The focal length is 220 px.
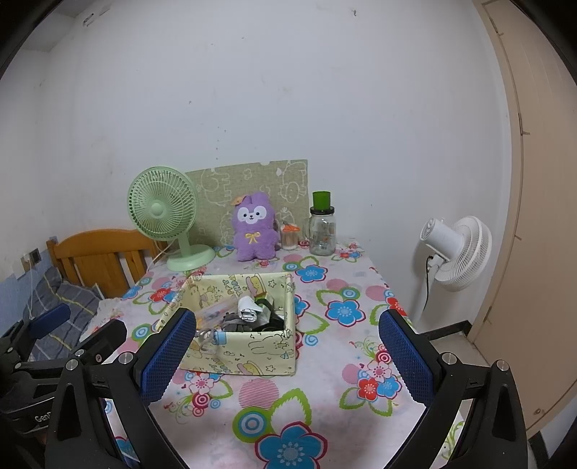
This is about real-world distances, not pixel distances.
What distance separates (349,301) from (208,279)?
289mm

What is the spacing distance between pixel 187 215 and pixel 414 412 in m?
0.647

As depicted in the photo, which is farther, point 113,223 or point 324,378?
point 113,223

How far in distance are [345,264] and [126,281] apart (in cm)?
97.1

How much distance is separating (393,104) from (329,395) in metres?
0.854

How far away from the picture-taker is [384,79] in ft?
1.853

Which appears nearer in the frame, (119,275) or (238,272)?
(238,272)

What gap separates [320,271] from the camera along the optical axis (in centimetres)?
58.1

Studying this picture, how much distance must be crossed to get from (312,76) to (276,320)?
73.2cm

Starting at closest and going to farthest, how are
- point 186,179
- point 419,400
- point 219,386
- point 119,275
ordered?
point 419,400 < point 219,386 < point 186,179 < point 119,275

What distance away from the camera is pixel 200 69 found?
546 millimetres

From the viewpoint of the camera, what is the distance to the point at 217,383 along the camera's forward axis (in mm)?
280

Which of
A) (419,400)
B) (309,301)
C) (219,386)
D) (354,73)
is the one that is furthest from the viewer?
(354,73)

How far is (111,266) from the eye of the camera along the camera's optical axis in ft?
2.622

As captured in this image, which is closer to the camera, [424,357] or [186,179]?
[424,357]

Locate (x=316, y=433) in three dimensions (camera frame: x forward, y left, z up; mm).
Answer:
(201, -37, -231)

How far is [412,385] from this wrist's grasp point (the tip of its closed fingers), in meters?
0.082

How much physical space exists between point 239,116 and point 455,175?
86.9 centimetres

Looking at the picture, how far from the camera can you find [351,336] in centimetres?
35.7

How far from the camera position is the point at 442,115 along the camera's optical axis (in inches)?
23.57

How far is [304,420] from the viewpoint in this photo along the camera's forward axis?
0.725ft

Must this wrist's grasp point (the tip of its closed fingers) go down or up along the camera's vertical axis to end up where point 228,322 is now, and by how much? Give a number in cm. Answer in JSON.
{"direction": "down", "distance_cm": 7.1}

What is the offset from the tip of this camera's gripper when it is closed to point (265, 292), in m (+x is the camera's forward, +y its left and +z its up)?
(0.266, 0.040, -0.044)

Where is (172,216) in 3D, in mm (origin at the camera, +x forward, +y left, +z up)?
(532, 305, 82)

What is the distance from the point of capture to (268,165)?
697 millimetres

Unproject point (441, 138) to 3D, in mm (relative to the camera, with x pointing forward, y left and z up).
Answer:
(637, -607, 427)

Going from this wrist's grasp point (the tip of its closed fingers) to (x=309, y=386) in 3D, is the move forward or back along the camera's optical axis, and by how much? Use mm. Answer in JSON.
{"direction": "forward", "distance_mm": 143}
